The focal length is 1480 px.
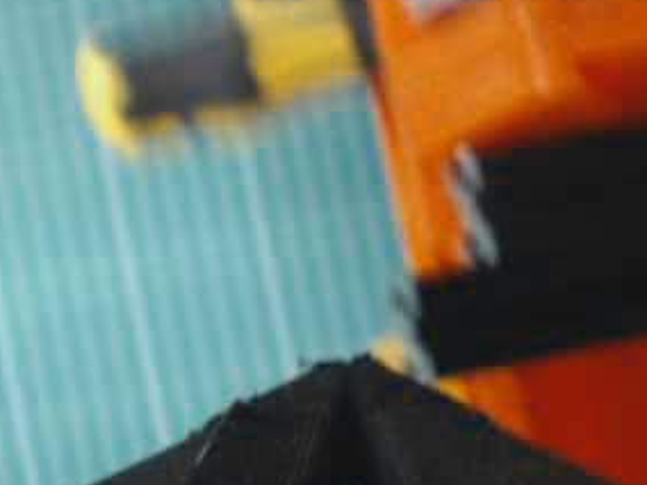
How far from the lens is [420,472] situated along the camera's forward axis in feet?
0.362

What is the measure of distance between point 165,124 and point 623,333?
0.444ft

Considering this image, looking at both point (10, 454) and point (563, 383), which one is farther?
point (10, 454)

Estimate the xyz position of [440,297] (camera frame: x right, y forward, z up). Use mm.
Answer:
(21, 265, -10)

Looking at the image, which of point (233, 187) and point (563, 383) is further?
point (233, 187)

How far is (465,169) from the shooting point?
0.884ft

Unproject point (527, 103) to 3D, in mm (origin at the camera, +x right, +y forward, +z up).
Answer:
(34, 249, 23)

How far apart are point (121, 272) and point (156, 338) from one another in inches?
1.03

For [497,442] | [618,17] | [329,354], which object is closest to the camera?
[497,442]

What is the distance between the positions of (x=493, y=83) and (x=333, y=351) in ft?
0.887

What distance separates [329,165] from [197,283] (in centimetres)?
6.2

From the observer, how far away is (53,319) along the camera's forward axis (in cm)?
52.0

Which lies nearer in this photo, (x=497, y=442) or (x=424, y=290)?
(x=497, y=442)

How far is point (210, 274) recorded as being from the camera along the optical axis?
20.53 inches

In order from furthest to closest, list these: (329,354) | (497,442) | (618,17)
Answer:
(329,354) > (618,17) > (497,442)

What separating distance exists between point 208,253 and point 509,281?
267 mm

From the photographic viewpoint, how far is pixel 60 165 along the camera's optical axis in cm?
52.1

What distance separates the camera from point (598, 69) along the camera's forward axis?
0.817 feet

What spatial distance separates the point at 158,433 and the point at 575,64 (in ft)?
0.990

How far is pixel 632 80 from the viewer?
0.256m

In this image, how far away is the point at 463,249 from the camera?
0.945ft

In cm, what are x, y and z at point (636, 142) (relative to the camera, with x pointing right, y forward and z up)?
(5.6, 26.6, 1.8)

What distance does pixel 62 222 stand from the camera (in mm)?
520
